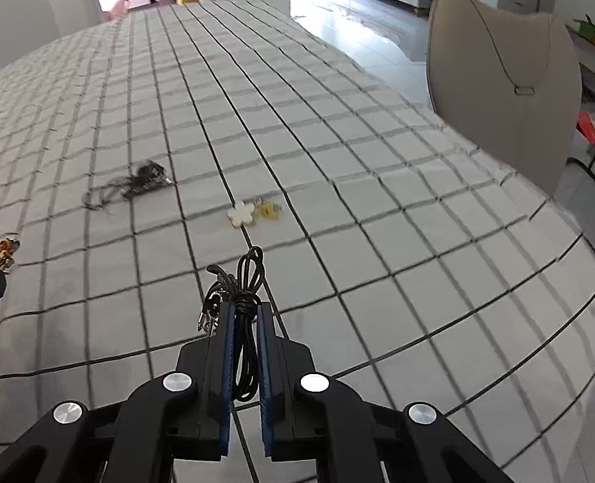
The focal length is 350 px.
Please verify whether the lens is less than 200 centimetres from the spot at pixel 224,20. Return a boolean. true
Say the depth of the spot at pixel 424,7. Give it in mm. 3514 millimetres
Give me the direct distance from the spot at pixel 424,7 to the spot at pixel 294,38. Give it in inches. 170.9 inches
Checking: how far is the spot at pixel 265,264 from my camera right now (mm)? 218 millimetres
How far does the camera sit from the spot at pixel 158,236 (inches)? 9.1 inches
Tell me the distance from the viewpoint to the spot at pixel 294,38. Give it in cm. 52.0 centimetres
